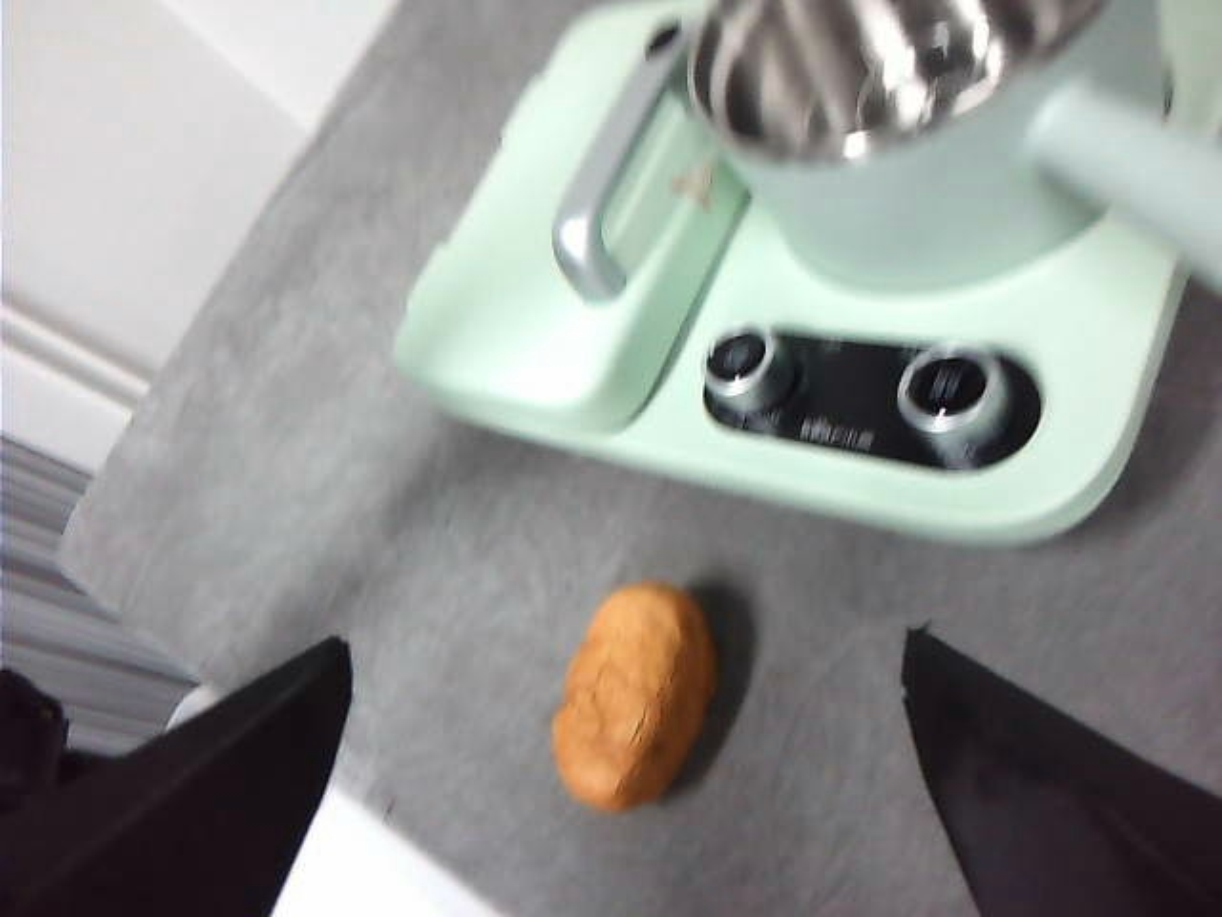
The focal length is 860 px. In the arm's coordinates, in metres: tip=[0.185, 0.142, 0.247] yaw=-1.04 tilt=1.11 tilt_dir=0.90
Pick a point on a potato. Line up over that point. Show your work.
Potato: pixel (636, 696)
Going straight down, the gripper lands at: (1040, 891)
Offset right in the picture ≈ -0.120 m
Offset up in the picture ≈ 0.072 m
Picture right, in the arm's axes = (cos(yaw), sin(yaw)) = (cos(-1.04), sin(-1.04)) = (0.506, -0.862)
Picture up, in the arm's axes = (-sin(yaw), cos(yaw)) = (0.862, 0.506)
Move = offset right × picture right + offset up × picture up = -0.120 × (0.506, -0.862) + 0.072 × (0.862, 0.506) = (0.001, 0.140) m
Goal = tip + move = (0.185, 0.142) + (0.001, 0.140) = (0.186, 0.282) m
Length of the move = √(0.001² + 0.140²) = 0.140 m
Lined up already (within 0.02 m)? 0.140 ≥ 0.02, so no
